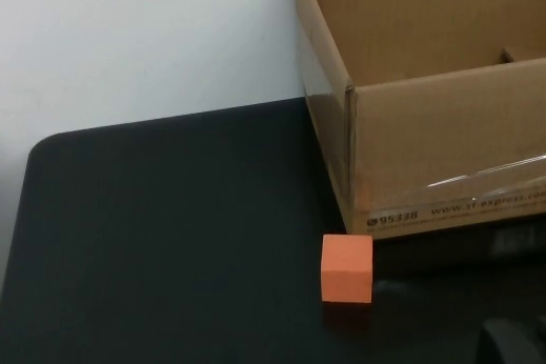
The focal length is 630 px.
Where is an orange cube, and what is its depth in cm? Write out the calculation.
Location: (347, 254)
Edges: (346, 235), (346, 302)
Size in pixels = 302 - 235 = 67 px
Actual size ≈ 5.0 cm
Depth = focal length · actual size / size in pixels = 630 · 5.0 / 67 = 47.0 cm
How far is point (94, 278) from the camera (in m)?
0.516
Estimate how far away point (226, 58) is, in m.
0.638
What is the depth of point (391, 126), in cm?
42.4
